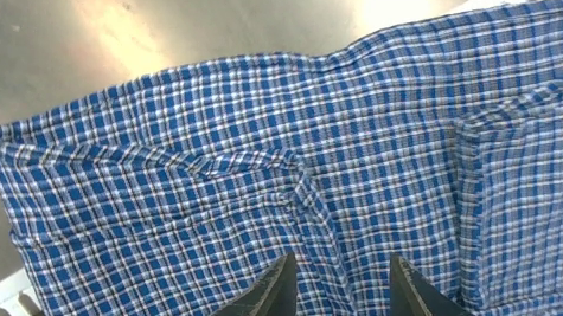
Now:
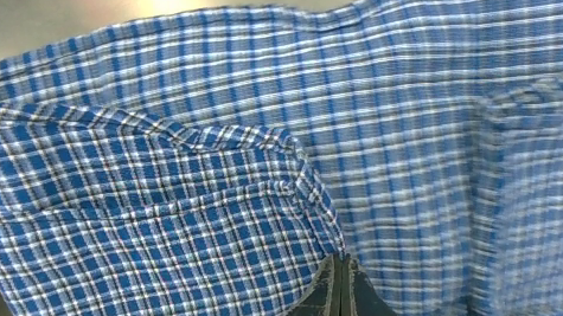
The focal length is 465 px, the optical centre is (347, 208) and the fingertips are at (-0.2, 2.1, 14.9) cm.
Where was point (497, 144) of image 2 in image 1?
[473, 155]
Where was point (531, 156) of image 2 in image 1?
[502, 164]
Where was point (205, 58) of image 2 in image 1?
[227, 98]
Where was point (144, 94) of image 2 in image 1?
[174, 130]
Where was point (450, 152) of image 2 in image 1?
[435, 165]
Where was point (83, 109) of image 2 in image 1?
[114, 148]
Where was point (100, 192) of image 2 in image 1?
[127, 218]
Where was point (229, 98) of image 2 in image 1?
[247, 130]
